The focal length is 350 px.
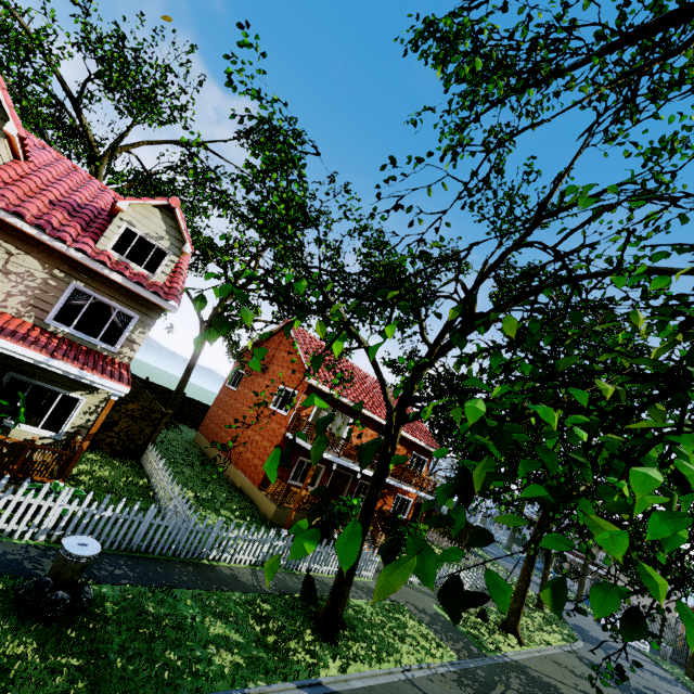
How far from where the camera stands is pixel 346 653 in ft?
29.8

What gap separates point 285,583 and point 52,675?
6799 mm

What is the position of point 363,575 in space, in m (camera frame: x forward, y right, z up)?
(14.45, 0.70, -9.51)

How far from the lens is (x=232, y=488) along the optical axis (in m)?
17.6

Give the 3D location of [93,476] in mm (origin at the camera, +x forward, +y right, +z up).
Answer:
(11500, -8391, -4295)

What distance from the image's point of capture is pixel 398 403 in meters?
11.1

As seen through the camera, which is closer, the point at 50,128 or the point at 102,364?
the point at 102,364

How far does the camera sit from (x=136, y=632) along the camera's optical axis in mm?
6598

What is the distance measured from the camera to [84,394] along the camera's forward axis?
35.6ft

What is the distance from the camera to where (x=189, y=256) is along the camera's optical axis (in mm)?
15094

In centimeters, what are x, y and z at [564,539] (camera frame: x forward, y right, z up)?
(89, 56, -49)

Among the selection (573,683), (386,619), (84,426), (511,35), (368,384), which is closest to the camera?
(511,35)

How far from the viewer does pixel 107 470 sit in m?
12.7

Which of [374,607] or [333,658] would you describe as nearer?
[333,658]

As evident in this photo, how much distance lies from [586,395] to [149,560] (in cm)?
1099

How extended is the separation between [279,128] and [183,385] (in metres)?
21.6

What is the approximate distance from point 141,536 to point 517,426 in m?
10.8

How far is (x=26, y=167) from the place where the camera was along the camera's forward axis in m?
10.8

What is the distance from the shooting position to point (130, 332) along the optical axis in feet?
37.7

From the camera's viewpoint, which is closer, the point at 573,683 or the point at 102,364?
the point at 102,364

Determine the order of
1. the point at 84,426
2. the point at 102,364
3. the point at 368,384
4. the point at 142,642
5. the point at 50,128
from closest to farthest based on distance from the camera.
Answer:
the point at 142,642 < the point at 102,364 < the point at 84,426 < the point at 50,128 < the point at 368,384

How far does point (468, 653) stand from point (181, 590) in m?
10.7

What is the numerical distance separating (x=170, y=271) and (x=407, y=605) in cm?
1559
